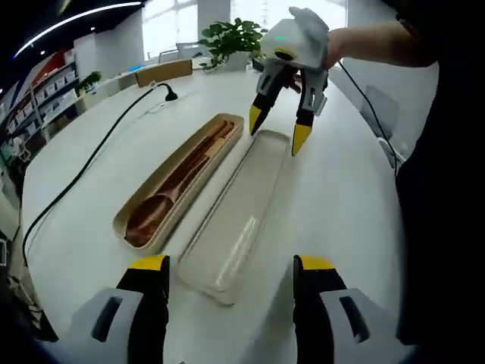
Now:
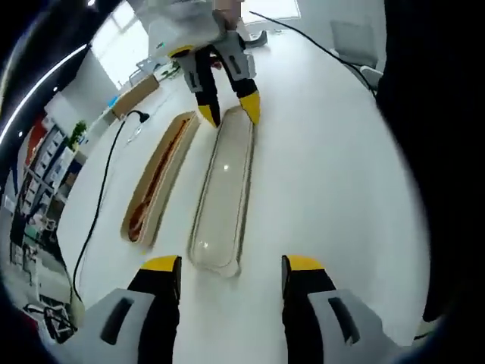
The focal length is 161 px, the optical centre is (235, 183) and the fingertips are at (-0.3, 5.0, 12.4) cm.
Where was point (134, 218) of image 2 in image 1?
[138, 214]
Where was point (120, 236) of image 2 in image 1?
[111, 227]
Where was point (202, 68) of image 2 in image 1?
[277, 78]
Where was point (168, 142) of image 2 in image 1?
[204, 137]
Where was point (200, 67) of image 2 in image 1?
[278, 76]
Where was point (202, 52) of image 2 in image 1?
[291, 68]
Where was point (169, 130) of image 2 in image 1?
[208, 124]
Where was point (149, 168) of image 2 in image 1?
[174, 157]
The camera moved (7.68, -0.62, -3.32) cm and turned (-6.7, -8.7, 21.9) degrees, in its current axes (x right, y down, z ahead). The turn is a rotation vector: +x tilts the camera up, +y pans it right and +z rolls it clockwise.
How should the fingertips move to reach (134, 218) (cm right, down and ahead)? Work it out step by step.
In image 1: (138, 214)
Lens distortion: too large to triangulate
Depth by eye ≈ 17.8 cm
Right of the camera ≈ -13.4 cm
Down from the camera ≈ 4.7 cm
From the fingertips = (right, down, depth) - fingertips = (-13.4, 4.7, 17.8) - (-0.3, 5.0, 12.4) = (-13.1, -0.3, 5.4) cm
Would the fingertips close on that exact spot? no
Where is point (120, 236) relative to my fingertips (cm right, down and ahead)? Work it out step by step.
In image 1: (111, 227)
Lens distortion: too large to triangulate
Depth by eye ≈ 16.5 cm
Right of the camera ≈ -15.3 cm
Down from the camera ≈ 7.1 cm
From the fingertips = (right, down, depth) - fingertips = (-15.3, 7.1, 16.5) - (-0.3, 5.0, 12.4) = (-15.0, 2.1, 4.1) cm
Would the fingertips close on that exact spot? no
